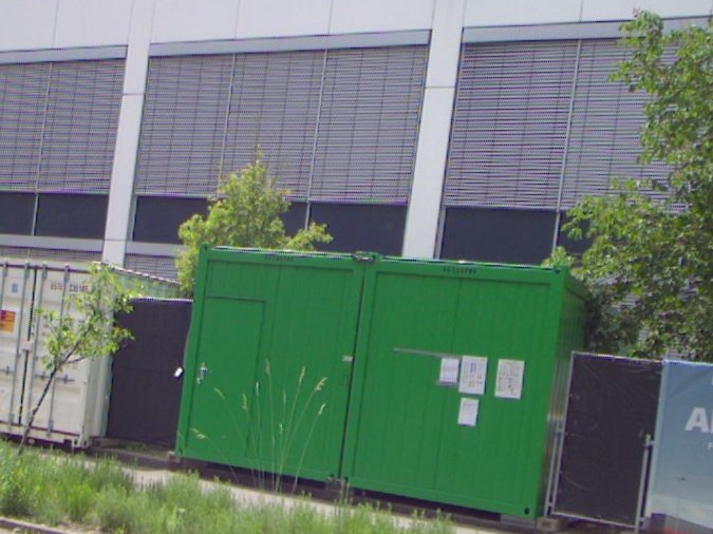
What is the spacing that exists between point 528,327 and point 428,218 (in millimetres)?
10701

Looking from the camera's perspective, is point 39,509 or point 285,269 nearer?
point 39,509

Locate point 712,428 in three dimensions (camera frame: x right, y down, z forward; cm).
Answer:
(375, 168, 1143)

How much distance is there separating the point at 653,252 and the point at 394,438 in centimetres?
378

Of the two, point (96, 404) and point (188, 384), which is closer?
point (188, 384)

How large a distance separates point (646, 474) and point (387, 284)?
3.72 metres

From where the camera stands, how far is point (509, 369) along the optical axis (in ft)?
40.4

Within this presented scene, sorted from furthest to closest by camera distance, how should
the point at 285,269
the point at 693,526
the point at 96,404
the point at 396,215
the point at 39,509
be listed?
the point at 396,215, the point at 96,404, the point at 285,269, the point at 693,526, the point at 39,509

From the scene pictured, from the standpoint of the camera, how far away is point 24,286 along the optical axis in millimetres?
15309

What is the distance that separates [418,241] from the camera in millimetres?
22878

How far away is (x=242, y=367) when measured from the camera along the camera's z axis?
536 inches

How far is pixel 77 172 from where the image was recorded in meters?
26.8

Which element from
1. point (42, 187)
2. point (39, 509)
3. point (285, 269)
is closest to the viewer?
point (39, 509)

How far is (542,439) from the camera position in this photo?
12035 millimetres

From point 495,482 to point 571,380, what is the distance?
1421 mm

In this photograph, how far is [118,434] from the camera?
14757 millimetres

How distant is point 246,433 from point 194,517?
5063 mm

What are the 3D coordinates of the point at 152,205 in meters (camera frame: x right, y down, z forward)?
(-5.09, -1.49, 25.91)

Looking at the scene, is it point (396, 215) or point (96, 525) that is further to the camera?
point (396, 215)

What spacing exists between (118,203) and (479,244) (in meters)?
9.25

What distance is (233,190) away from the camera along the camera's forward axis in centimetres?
1679

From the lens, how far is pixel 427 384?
12667 mm

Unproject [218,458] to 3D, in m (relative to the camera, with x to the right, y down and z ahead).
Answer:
(-1.84, 2.43, 13.54)
